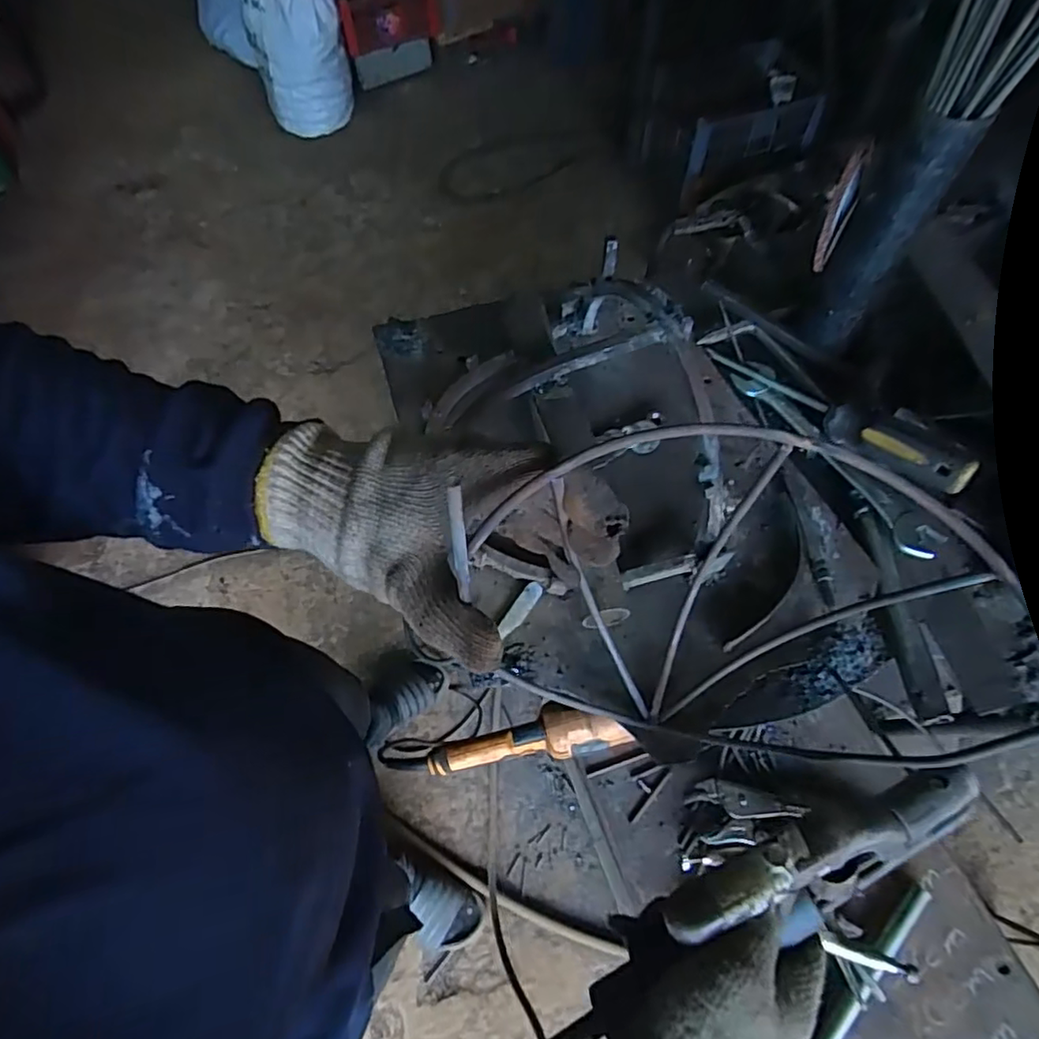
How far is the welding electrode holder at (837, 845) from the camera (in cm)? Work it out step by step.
Endpoints: (679, 943), (972, 773)
Actual size ≈ 17.7 cm
Apparent size = √((972 − 679)² + (943 − 773)²) = 339 px
Focal length ≈ 610 px
Distance = focal length × actual size / apparent size = 610 × 17.7 / 339 = 31.8 cm
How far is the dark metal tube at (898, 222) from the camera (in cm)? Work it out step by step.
Endpoints: (953, 119), (807, 343)
Actual size ≈ 20.8 cm
Apparent size = √((953 − 807)² + (343 − 119)²) = 267 px
Distance = focal length × actual size / apparent size = 610 × 20.8 / 267 = 47.5 cm
